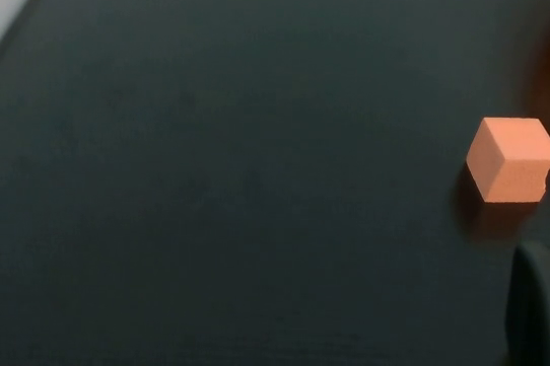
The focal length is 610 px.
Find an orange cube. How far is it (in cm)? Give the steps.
Position in the image: (512, 152)
Edge pixels: (514, 119), (514, 201)
Size in pixels = 201 - 119 = 82 px
True size: about 5.2 cm
Distance from the camera = focal length * true size / size in pixels = 610 * 5.2 / 82 = 38.7 cm
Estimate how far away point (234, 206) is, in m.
0.353
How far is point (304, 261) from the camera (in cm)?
33.1
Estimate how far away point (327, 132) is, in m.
0.414
